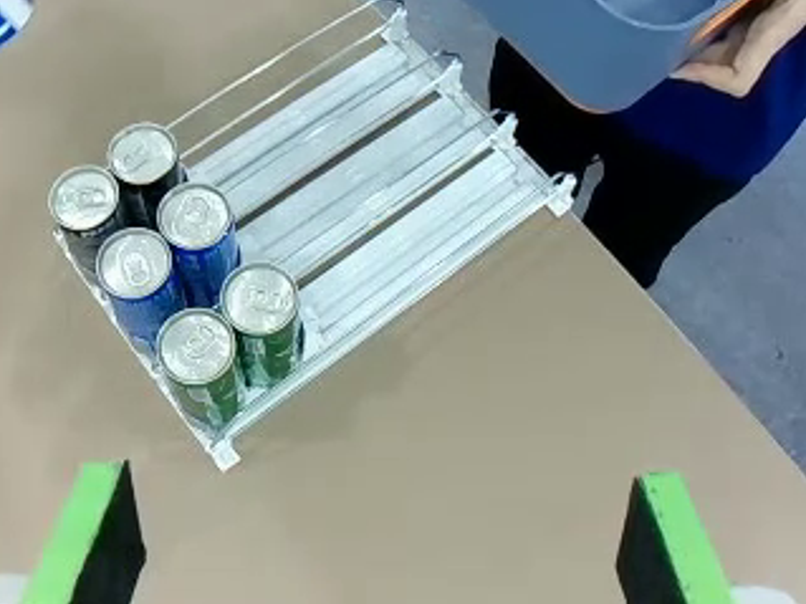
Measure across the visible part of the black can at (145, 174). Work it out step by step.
Actual size ~ 4.4 cm
Endpoints: (120, 183), (177, 164)
Size in pixels = sqrt((177 - 120)**2 + (183 - 164)**2) = 60 px
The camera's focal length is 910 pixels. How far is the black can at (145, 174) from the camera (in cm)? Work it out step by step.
Depth = focal length * actual size / size in pixels = 910 * 4.4 / 60 = 66.7 cm
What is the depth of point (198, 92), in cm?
82.3
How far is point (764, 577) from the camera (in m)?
0.66
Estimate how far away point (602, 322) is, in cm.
75.1
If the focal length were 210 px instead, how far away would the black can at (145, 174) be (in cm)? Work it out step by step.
Depth = focal length * actual size / size in pixels = 210 * 4.4 / 60 = 15.4 cm
